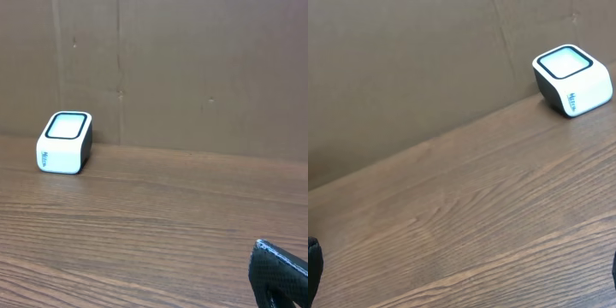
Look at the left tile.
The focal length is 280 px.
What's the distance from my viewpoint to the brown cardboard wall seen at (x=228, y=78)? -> 571 mm
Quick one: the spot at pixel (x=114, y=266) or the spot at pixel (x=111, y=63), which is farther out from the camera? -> The spot at pixel (x=111, y=63)
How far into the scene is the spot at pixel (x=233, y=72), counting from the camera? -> 565 mm
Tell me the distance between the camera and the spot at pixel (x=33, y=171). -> 525 mm
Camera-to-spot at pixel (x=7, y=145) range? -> 628 mm
